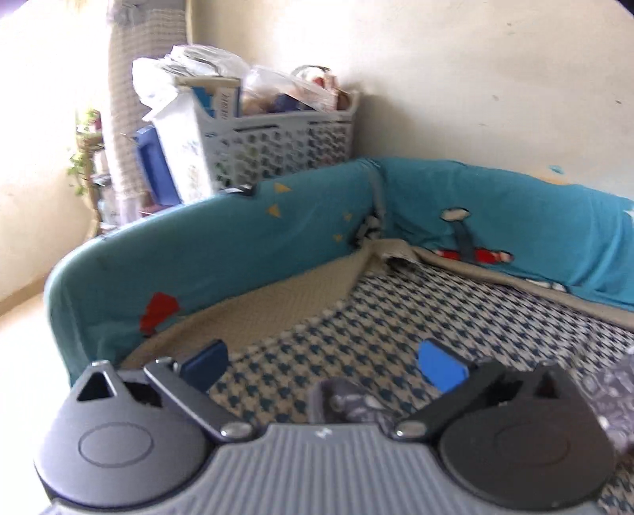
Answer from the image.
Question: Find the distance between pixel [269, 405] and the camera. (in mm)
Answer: 255 mm.

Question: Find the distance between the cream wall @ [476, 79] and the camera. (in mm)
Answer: 414 mm.

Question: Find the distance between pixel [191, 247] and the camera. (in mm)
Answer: 314 mm.

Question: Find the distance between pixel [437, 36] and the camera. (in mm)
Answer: 415 mm.

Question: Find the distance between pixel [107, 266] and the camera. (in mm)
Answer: 243 mm.

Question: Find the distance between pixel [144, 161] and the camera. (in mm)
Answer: 596 mm.

